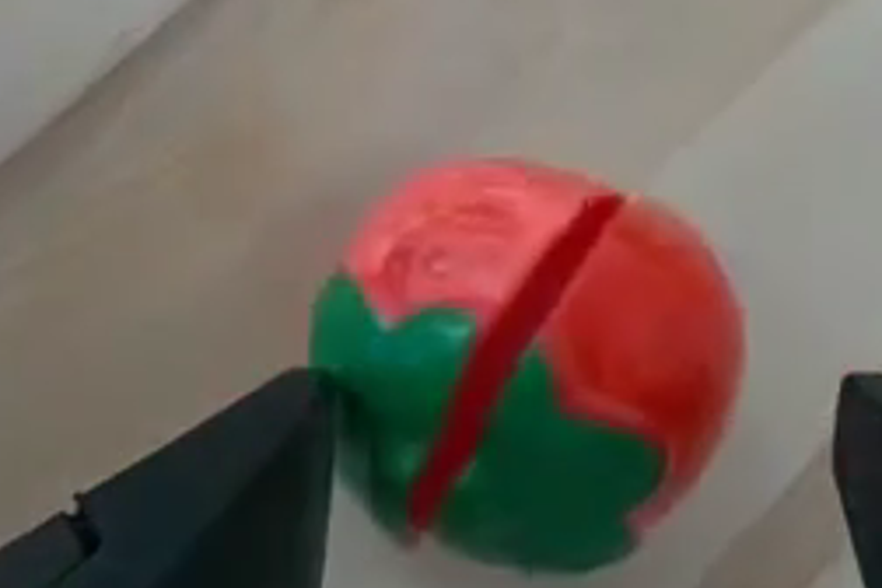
From this photo, how wide is the red toy fruit near (530, 369)?
Options: 4.3 centimetres | 6.4 centimetres
Answer: 4.3 centimetres
Report the depth value at the red toy fruit near (530, 369).
Options: 5.7 centimetres | 3.1 centimetres | 10.5 centimetres
Answer: 10.5 centimetres
